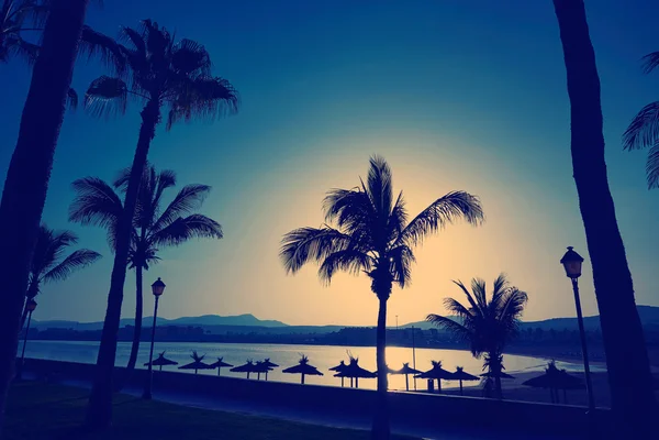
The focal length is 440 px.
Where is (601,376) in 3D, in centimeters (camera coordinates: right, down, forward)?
(3593, 2069, 5803)

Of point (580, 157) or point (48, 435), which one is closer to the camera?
point (580, 157)

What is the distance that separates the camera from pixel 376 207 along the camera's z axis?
13.0 meters

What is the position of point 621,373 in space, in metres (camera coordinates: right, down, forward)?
(3.08, 1.62, 4.64)

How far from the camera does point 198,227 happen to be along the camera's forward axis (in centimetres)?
1984

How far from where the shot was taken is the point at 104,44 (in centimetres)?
1164

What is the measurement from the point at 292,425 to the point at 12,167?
9706 mm

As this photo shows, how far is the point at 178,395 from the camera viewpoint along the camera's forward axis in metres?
19.5

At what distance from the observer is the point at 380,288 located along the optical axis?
1234cm

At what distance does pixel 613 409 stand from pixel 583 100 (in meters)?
3.68

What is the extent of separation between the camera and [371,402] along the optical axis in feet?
48.7

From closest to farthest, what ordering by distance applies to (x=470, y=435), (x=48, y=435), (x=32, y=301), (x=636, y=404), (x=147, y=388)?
(x=636, y=404) < (x=48, y=435) < (x=470, y=435) < (x=147, y=388) < (x=32, y=301)

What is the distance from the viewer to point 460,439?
11.2 metres

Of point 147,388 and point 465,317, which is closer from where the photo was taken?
point 147,388

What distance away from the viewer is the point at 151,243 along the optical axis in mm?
19219

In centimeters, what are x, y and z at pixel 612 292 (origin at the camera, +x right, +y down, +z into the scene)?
(313, 79, 485)

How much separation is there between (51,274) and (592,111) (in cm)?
2896

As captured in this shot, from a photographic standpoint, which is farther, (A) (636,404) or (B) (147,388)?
(B) (147,388)

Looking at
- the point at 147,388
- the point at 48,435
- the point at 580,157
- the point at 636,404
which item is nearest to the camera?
the point at 636,404

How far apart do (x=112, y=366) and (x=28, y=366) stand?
26.2 meters

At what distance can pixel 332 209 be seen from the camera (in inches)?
508

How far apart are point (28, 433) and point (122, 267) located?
13.6 ft

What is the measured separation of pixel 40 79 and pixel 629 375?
726 centimetres
